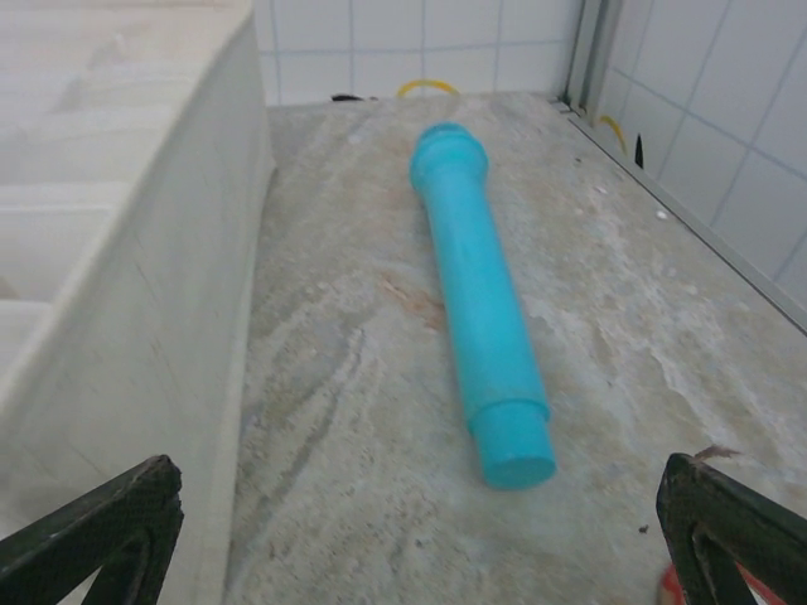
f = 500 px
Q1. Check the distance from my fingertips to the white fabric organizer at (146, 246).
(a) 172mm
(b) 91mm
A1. b

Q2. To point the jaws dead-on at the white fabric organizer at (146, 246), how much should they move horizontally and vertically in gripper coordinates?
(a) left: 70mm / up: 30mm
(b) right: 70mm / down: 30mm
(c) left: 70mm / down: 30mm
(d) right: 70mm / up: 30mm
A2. a

